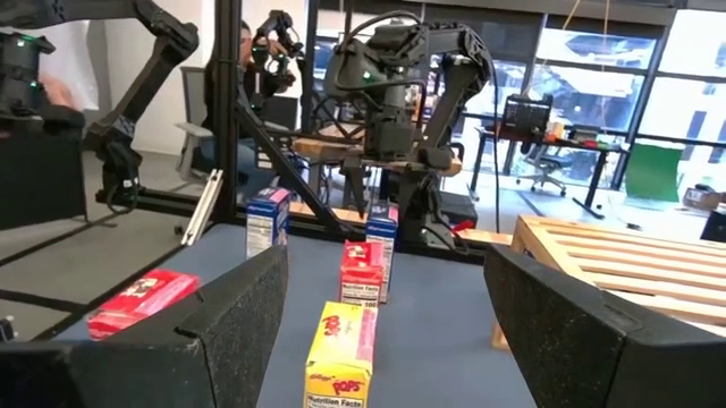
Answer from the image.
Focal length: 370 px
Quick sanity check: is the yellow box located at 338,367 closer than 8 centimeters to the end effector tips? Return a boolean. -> False
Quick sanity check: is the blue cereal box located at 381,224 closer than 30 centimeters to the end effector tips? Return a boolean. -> False
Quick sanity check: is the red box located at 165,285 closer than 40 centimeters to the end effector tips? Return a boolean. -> True
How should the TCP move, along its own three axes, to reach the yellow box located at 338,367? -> Left: 2.4 centimeters; down: 12.1 centimeters; forward: 8.3 centimeters
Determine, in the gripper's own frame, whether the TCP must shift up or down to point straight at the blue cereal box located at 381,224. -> Down
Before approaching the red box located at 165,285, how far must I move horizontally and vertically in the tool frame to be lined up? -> Left: 16.4 centimeters; down: 10.6 centimeters
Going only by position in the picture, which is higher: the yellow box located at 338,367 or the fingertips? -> The fingertips
